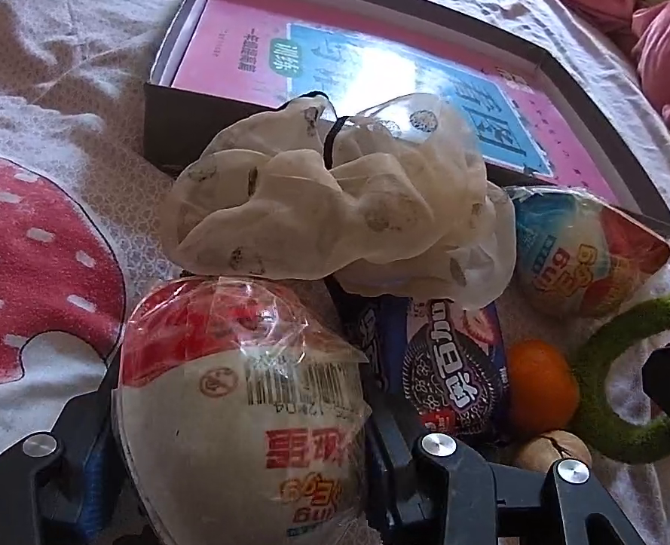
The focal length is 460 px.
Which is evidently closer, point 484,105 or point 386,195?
point 386,195

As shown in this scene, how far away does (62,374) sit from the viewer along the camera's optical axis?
10.9 centimetres

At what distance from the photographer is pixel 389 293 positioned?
0.430ft

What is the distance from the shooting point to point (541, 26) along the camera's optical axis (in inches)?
20.84

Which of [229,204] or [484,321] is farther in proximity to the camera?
[484,321]

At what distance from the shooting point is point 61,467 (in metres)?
0.07

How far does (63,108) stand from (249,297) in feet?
0.51

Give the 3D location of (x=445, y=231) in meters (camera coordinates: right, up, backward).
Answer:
(0.026, 0.009, -0.108)

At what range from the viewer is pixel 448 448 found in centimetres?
8.3

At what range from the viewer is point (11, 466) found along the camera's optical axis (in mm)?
63

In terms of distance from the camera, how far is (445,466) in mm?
78

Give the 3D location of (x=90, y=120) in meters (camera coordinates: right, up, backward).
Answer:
(-0.102, 0.065, -0.171)

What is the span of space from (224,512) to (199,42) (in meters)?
0.24

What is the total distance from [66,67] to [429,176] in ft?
0.64

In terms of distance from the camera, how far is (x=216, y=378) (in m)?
0.08

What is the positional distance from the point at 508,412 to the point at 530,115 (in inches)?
9.77

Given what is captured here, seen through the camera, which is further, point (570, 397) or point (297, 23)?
point (297, 23)

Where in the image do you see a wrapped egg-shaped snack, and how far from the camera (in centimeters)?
[244,427], 7.5 centimeters
